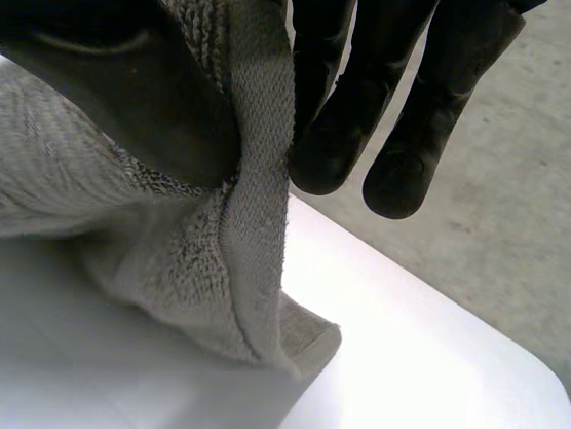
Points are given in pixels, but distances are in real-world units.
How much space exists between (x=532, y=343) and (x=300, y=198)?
0.44 m

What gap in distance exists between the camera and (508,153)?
61.2 centimetres

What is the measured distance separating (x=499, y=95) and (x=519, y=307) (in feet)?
1.06

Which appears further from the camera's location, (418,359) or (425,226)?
(425,226)

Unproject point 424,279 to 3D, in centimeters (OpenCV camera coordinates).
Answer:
(23.3, 10.9, 68.9)

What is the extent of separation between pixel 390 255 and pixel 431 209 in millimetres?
104

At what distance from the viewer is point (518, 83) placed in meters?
0.59

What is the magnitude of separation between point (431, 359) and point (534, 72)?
42.2cm

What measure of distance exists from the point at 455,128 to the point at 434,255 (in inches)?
8.09

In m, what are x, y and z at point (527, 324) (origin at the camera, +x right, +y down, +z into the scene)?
(0.375, 0.171, 0.638)

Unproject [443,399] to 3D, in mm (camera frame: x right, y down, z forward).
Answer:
(171, 201, 443)

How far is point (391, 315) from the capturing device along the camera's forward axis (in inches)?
21.48

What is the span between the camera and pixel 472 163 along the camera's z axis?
63.3cm

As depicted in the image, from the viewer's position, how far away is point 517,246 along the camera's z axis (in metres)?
0.63

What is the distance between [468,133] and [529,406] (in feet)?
1.25

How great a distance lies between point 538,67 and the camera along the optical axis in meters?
0.58

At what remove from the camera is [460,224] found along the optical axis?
2.147 ft

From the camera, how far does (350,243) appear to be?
685 millimetres

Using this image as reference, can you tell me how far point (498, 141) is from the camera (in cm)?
61.5
